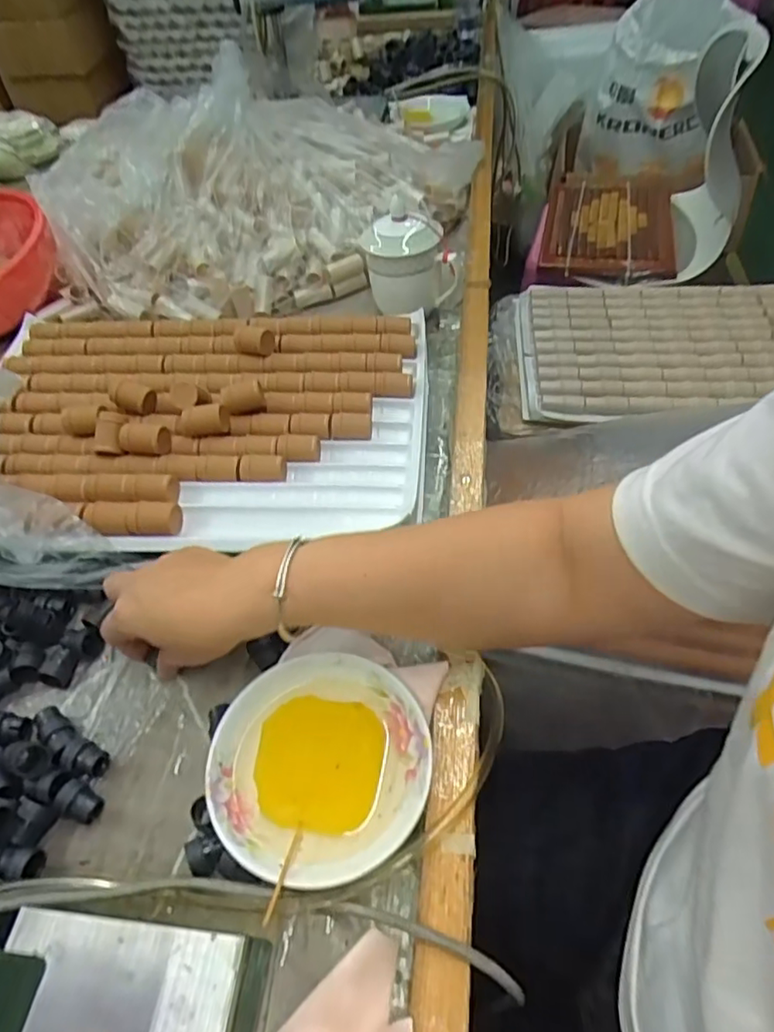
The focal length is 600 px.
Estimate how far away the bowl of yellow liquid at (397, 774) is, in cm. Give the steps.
Edge pixels: (205, 765), (433, 765)
True size ≈ 14.2 cm
Apparent size = 433 − 205 = 228 px
Distance from the camera = focal length × true size ÷ apparent size = 600 × 14.2 ÷ 228 = 37.4 cm
